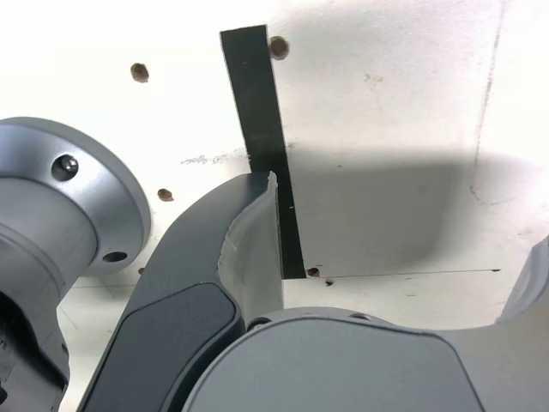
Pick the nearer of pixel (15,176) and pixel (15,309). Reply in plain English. Pixel (15,309) is the nearer one.
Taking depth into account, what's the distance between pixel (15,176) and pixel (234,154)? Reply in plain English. Around 4.3 inches, point to point.
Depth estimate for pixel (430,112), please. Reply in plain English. Roughly 6.0 inches from the viewpoint.
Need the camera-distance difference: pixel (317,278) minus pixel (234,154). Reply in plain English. Depth difference is 1.9 inches.
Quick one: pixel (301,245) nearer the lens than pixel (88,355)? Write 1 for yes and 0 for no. 1
